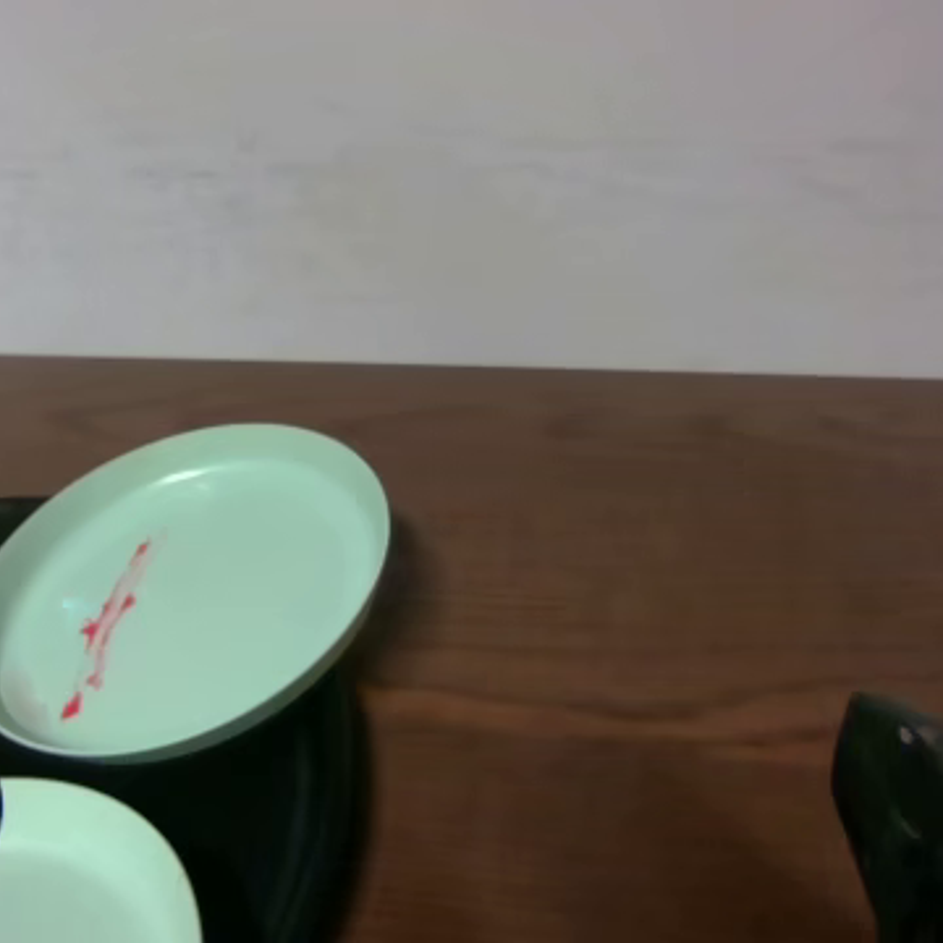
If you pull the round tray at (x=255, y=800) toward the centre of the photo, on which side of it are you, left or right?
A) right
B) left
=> A
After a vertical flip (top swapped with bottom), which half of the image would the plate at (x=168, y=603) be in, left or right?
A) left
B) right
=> A
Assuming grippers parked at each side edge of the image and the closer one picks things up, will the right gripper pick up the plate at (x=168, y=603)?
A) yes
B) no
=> B
